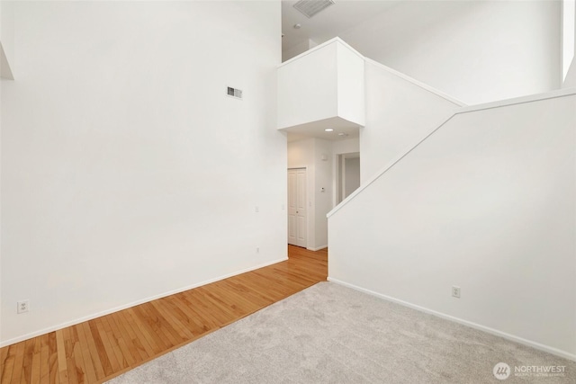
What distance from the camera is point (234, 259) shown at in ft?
13.6

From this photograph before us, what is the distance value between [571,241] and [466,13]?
190 inches

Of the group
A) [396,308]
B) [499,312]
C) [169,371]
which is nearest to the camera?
[169,371]

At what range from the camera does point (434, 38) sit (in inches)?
198

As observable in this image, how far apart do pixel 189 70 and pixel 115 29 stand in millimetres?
929

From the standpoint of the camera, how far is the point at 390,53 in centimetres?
576

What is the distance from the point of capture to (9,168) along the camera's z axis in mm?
2307

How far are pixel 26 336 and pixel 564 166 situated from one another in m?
5.33

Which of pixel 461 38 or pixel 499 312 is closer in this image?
pixel 499 312

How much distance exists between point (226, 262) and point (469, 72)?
229 inches

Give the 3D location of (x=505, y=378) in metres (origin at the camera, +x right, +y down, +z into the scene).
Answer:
(1.69, 1.45, 1.83)

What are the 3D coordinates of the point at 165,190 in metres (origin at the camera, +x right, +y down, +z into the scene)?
(-1.74, -0.03, 3.33)

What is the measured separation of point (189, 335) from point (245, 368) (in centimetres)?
82

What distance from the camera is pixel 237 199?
4164 mm

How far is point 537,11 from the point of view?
12.7 feet

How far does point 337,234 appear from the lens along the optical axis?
3.66 m

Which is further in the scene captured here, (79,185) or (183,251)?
(183,251)

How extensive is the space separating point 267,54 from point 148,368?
5.02 metres

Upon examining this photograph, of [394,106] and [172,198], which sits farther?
[394,106]

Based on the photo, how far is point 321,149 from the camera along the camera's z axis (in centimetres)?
584

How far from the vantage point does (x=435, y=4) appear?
4.96 meters

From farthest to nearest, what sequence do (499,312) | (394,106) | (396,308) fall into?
(394,106) → (396,308) → (499,312)

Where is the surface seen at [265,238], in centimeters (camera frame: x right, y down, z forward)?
(-44, 92, 465)
